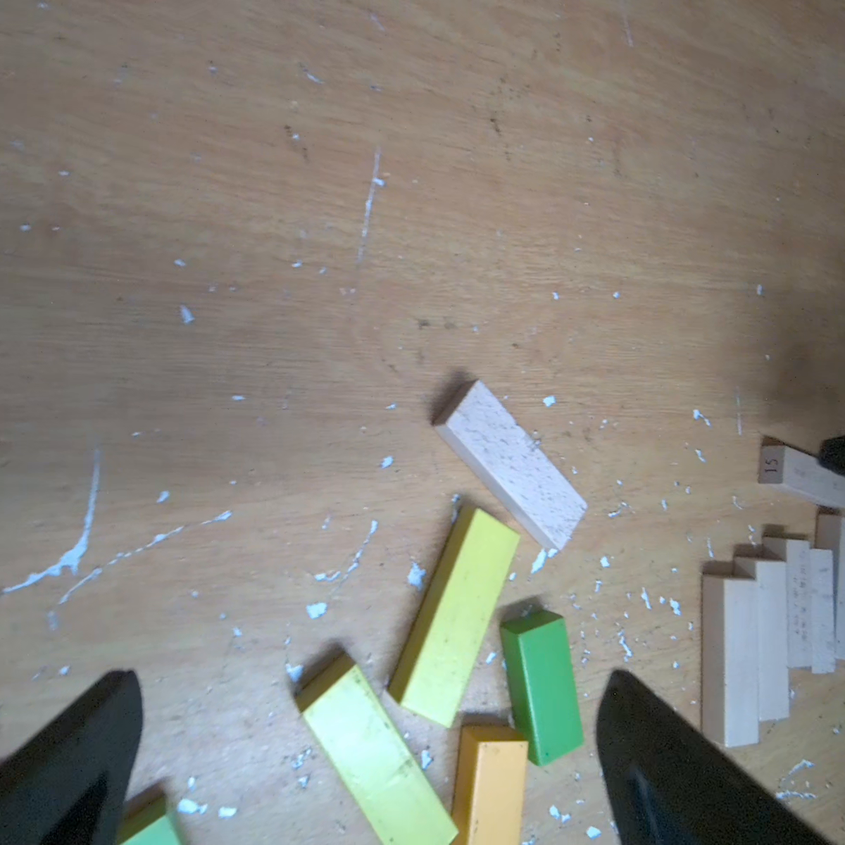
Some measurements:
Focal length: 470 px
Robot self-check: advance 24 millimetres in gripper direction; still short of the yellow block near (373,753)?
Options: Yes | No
Yes
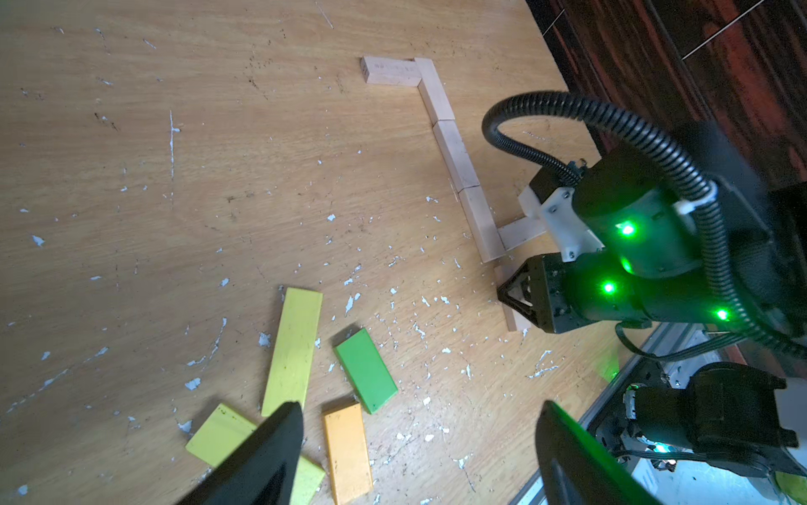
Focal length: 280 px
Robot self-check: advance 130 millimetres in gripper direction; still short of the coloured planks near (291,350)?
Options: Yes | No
No
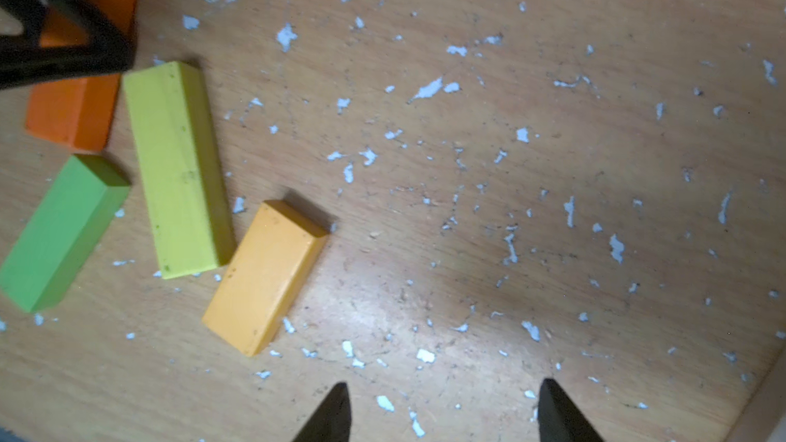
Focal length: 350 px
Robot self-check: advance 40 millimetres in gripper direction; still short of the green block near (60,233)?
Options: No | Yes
Yes
